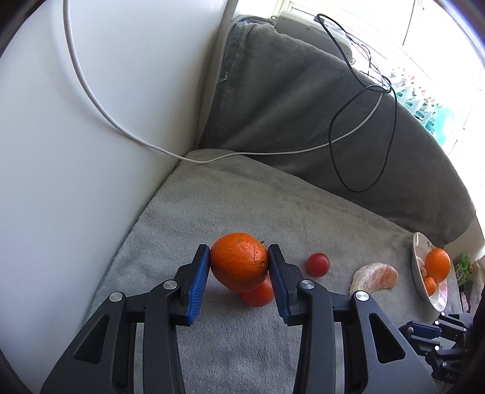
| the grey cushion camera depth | 22.0 cm |
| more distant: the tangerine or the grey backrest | The grey backrest |
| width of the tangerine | 4.0 cm |
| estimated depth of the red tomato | 12.3 cm |
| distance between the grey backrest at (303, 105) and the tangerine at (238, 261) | 21.5 cm |
